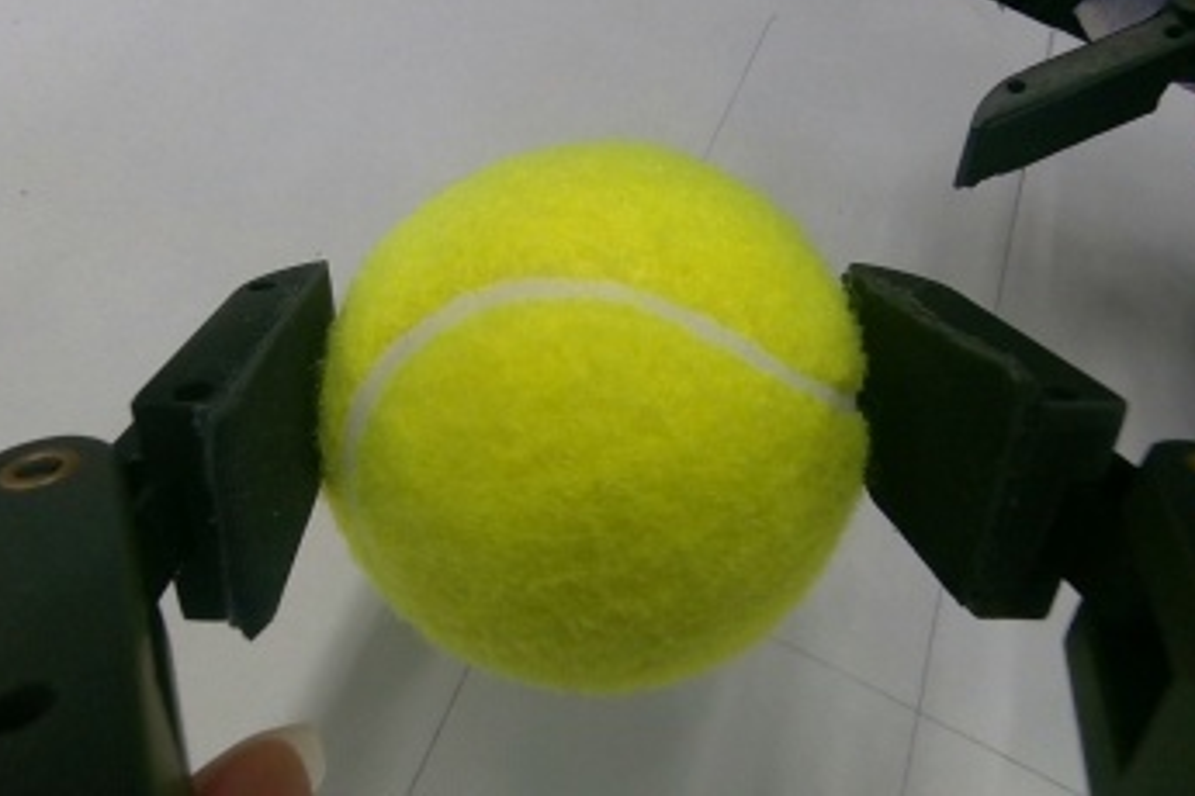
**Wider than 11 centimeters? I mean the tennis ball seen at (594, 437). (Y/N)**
N

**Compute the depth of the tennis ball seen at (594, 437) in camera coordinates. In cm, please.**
approximately 8.1 centimeters

